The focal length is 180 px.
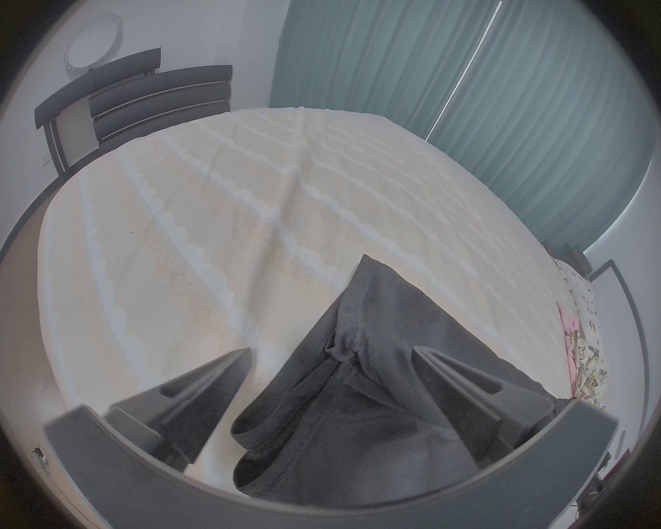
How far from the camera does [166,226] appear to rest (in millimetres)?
125

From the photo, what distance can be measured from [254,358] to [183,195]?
0.18m

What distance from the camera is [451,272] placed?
0.667 ft

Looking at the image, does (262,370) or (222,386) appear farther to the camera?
(262,370)

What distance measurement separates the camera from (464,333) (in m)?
0.14

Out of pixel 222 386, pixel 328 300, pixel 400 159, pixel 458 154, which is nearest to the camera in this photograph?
pixel 222 386

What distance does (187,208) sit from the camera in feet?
0.47

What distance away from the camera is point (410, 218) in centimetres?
24.0

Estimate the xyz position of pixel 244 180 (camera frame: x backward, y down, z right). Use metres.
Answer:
(-0.189, -0.099, -0.102)

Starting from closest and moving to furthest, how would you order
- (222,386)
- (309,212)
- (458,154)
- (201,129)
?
1. (222,386)
2. (309,212)
3. (201,129)
4. (458,154)

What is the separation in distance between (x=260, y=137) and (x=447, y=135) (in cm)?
142.2

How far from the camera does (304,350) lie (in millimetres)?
105

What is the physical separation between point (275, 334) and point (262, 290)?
33mm

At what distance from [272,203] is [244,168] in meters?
0.08

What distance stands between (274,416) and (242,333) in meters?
0.05

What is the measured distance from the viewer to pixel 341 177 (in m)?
0.25

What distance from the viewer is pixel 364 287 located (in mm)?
136

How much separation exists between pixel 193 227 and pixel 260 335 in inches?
4.44

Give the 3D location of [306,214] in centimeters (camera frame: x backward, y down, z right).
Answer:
(-18.3, -5.2, -2.5)

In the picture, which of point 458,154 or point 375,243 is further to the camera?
point 458,154

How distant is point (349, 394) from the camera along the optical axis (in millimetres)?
94

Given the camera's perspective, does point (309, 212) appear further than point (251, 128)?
No

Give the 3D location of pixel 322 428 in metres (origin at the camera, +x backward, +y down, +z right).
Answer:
(-0.077, 0.091, -0.004)
